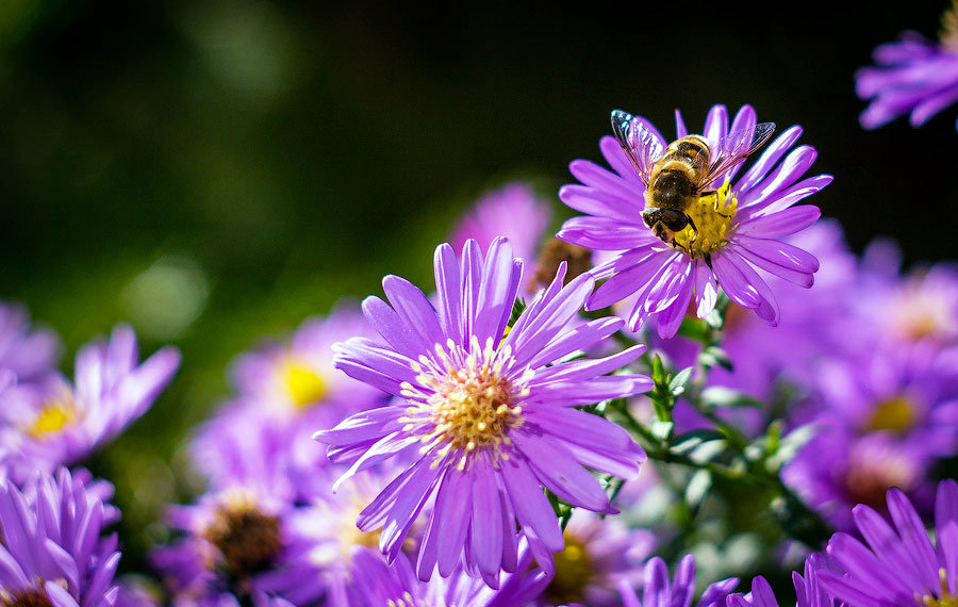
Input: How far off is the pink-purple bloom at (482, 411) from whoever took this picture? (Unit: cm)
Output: 14.2 centimeters
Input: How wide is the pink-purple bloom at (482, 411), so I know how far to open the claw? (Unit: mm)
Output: 35 millimeters
